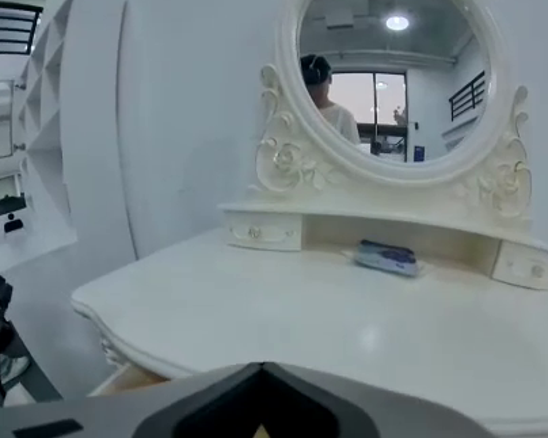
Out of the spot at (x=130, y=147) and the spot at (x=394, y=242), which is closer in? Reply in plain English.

Measured from the camera, the closer of the spot at (x=130, y=147) and the spot at (x=394, y=242) is the spot at (x=394, y=242).

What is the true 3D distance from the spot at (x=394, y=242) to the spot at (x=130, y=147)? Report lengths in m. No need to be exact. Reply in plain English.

The distance of the spot at (x=394, y=242) from the spot at (x=130, y=147) is about 0.97 metres.

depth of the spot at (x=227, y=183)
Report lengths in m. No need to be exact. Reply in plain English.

From the look of it, the spot at (x=227, y=183) is 0.61 metres from the camera.

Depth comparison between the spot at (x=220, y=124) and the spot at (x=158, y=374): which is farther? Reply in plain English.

From the camera's viewpoint, the farther of the spot at (x=220, y=124) and the spot at (x=158, y=374) is the spot at (x=220, y=124).

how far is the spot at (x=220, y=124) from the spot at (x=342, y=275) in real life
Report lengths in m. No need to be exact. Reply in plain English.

In the real scene, the spot at (x=342, y=275) and the spot at (x=220, y=124) are separated by 0.53 metres, point to point.

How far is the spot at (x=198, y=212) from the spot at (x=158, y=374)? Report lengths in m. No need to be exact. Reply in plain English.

Between the spot at (x=198, y=212) and the spot at (x=158, y=374), the distance is 0.58 metres.

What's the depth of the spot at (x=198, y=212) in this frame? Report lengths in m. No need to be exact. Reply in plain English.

Along the camera's viewing axis, the spot at (x=198, y=212) is 0.67 metres out.

